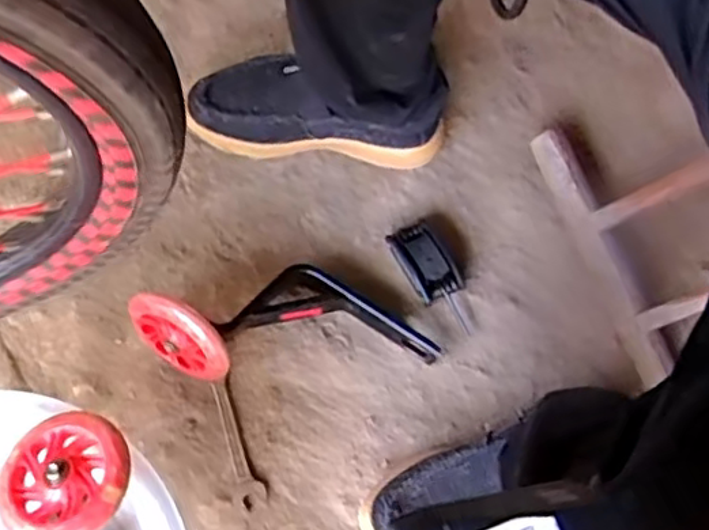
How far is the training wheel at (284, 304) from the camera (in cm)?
72.9
